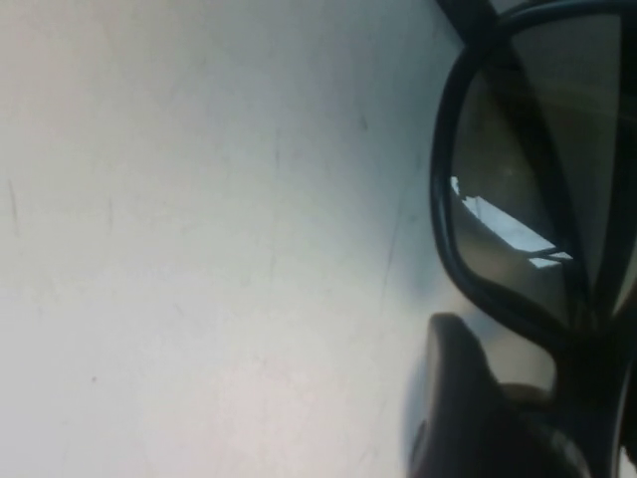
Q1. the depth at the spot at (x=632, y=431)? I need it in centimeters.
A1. It's 11.7 cm away.

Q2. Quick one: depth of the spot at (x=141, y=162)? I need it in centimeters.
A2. About 13.1 cm.

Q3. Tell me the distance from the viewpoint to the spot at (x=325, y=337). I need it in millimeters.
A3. That's 147 mm.

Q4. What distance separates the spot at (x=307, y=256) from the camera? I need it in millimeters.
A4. 140 mm.

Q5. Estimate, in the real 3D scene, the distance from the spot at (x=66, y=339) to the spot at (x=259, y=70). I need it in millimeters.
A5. Approximately 77 mm.

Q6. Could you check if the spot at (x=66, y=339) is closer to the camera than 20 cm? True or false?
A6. True.

